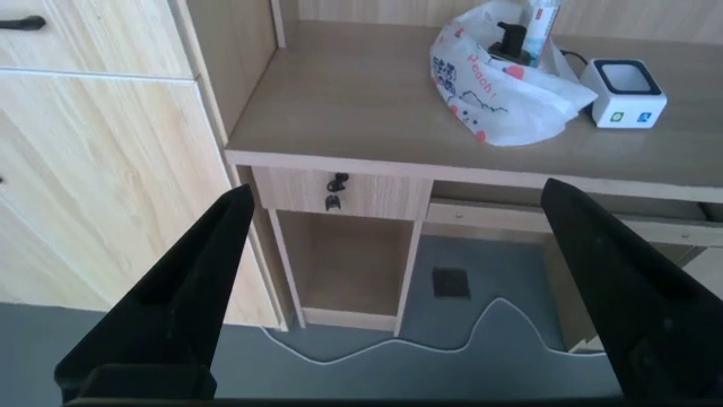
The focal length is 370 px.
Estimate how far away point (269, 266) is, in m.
0.76
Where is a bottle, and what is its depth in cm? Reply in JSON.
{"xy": [538, 17], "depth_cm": 53.9}
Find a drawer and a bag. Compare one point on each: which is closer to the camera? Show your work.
Drawer: at (385, 197), depth ≈ 57.0 cm
Bag: at (513, 102), depth ≈ 50.0 cm
Compare the depths: 50.0 < 57.0
Answer: bag
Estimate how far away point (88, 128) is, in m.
0.49
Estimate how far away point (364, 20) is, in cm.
74.9
